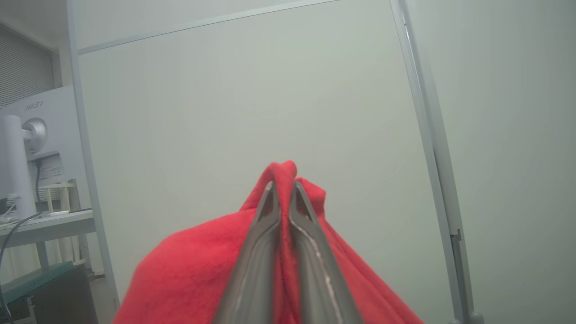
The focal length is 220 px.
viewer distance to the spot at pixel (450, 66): 617 mm
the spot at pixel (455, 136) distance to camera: 624 mm
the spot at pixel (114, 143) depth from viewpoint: 581 mm
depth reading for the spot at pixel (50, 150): 689 mm
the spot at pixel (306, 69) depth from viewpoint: 602 mm
